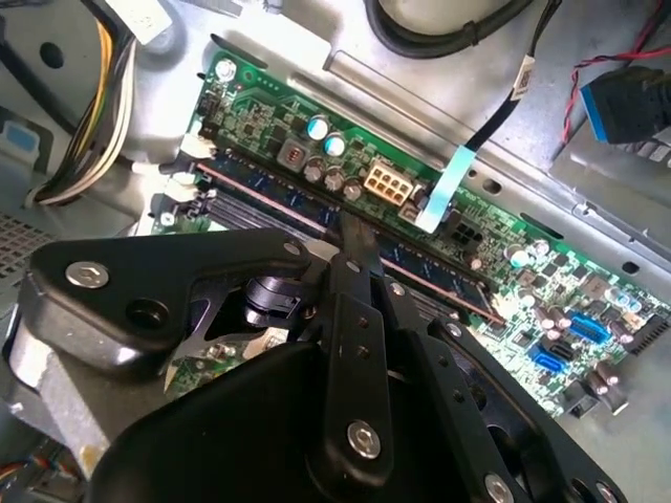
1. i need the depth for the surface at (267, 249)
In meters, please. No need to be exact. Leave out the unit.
0.10
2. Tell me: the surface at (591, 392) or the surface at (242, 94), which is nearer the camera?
surface at (242, 94)
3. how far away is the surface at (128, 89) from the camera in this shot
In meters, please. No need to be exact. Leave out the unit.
0.18
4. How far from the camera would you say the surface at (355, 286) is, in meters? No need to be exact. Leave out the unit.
0.11
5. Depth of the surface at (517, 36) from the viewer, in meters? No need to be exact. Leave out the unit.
0.16
